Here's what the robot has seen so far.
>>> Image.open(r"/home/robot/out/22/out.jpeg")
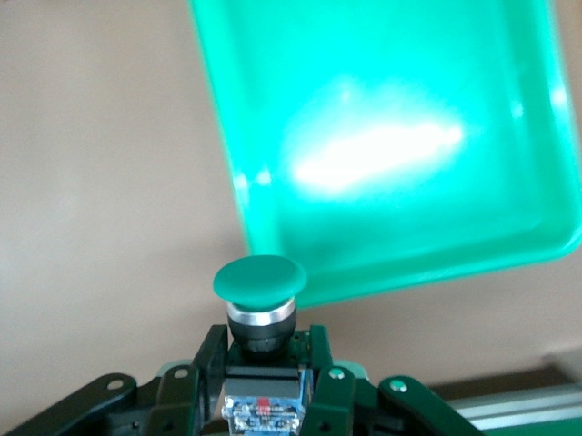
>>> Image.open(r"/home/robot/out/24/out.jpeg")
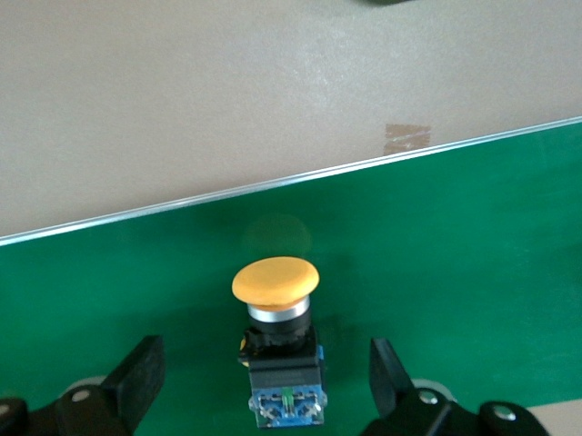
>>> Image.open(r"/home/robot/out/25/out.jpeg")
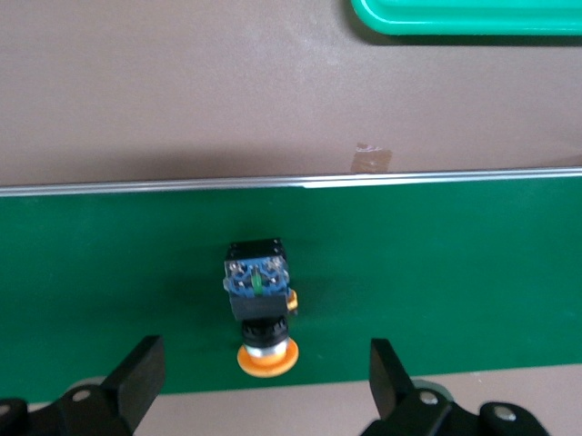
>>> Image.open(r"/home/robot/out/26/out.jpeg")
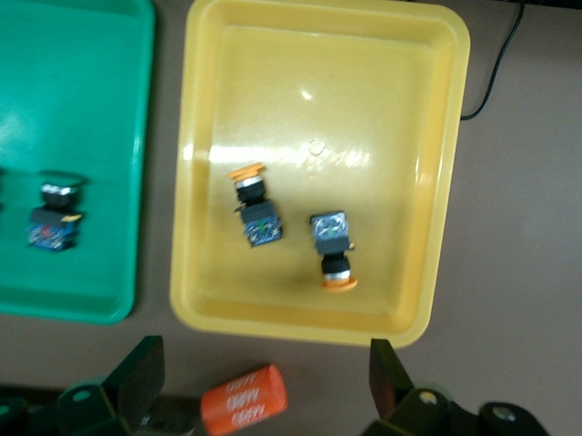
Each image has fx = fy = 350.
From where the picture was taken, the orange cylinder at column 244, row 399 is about 36 cm away.
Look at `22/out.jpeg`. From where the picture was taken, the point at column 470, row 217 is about 28 cm away.
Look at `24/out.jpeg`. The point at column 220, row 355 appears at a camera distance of 19 cm.
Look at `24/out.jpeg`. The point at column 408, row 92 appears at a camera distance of 22 cm.
